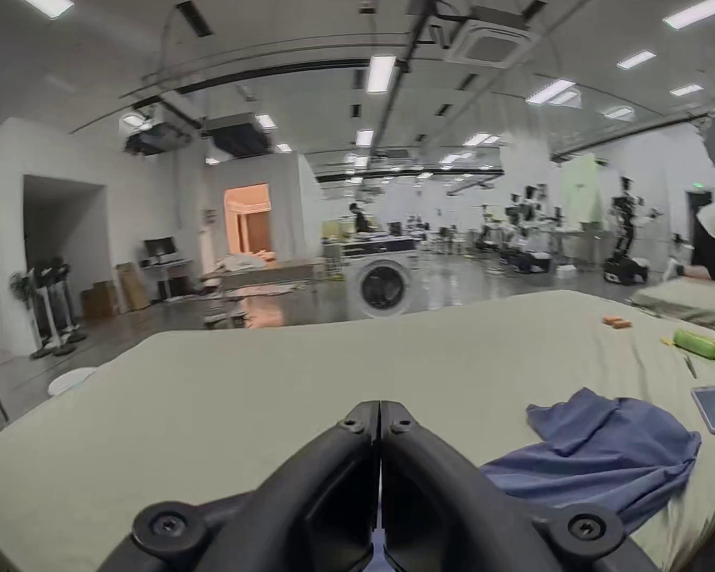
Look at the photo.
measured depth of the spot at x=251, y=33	174.5 inches.
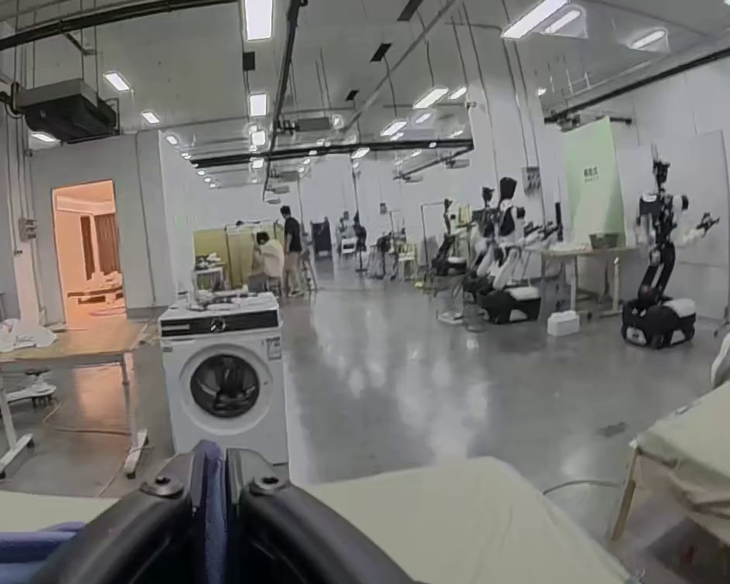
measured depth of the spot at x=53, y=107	178.3 inches.
